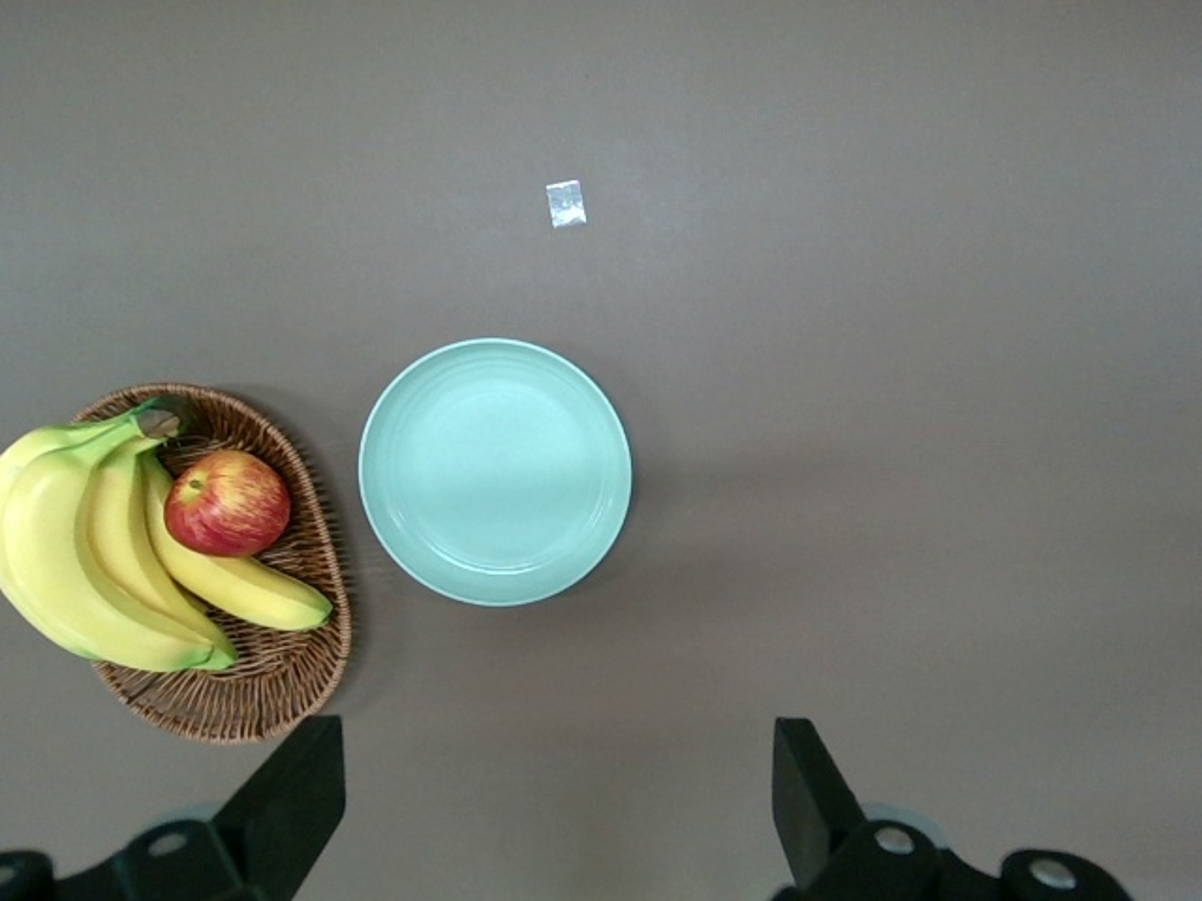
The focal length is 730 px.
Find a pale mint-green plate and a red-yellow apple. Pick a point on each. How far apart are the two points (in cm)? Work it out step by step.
Pale mint-green plate: pixel (494, 451), depth ≈ 54.3 cm
Red-yellow apple: pixel (228, 507), depth ≈ 47.8 cm
Gap in the image plane ≈ 17.1 cm
Depth gap = 54.3 - 47.8 = 6.5 cm
Straight-line distance = √(gap in the image plane² + depth gap²) = √(17.1² + 6.5²) = 18.3 cm
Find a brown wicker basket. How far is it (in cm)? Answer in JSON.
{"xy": [286, 674], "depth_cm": 56.7}
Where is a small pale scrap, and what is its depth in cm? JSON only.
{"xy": [566, 198], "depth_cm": 51.4}
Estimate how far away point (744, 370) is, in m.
0.536
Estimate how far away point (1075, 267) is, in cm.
52.0
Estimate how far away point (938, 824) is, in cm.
60.2
